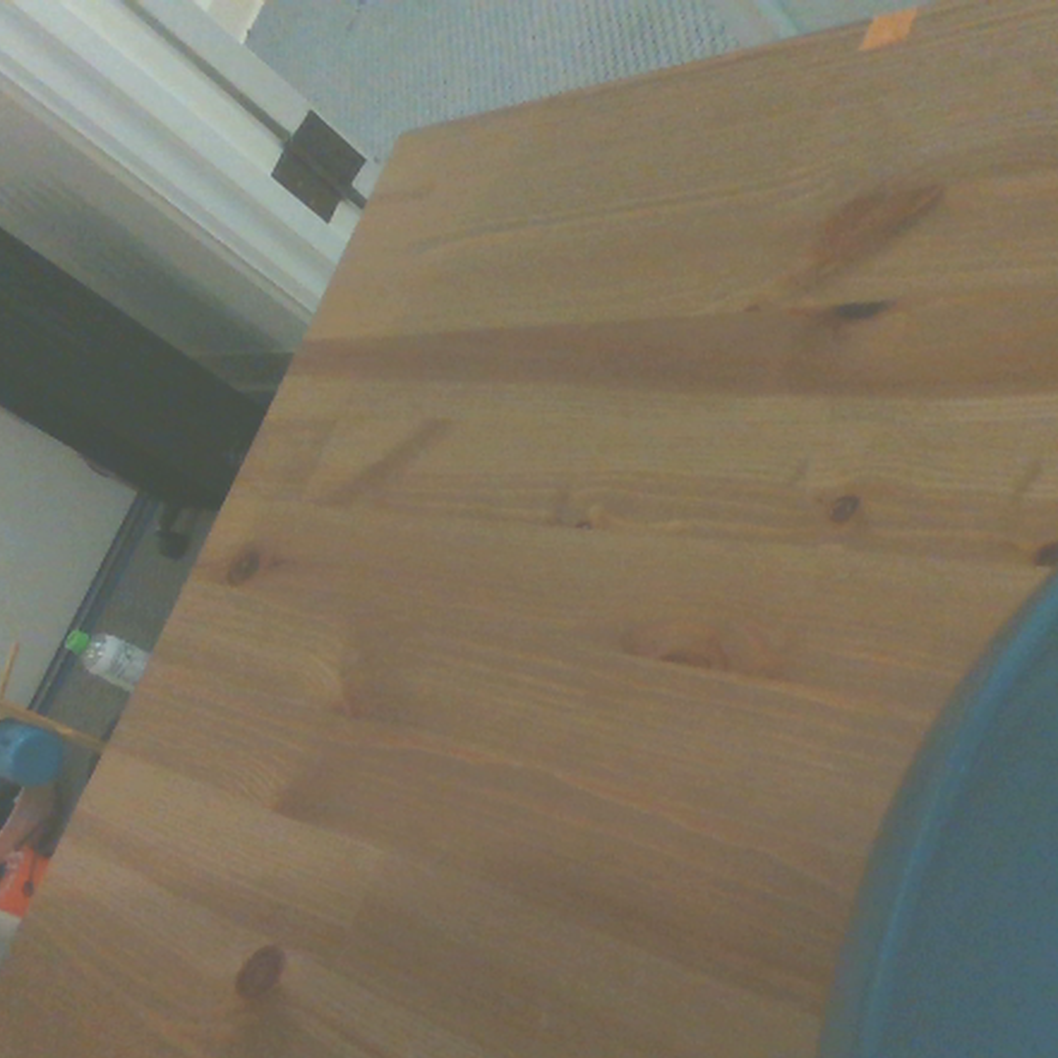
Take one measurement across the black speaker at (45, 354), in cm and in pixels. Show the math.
Actual span ≈ 21.4 cm
Opposite edges: (12, 408), (86, 288)
Span in pixels = √((86 − 12)² + (408 − 288)²) = 141 px
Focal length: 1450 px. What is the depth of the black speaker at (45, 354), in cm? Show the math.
Depth = focal length × actual span ÷ span in pixels = 1450 × 21.4 ÷ 141 = 220.1 cm
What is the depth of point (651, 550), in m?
0.525
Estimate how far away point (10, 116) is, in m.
1.920
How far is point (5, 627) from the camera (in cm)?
255.5
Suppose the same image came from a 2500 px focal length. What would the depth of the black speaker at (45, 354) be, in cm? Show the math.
Depth = focal length × actual span ÷ span in pixels = 2500 × 21.4 ÷ 141 = 379.4 cm
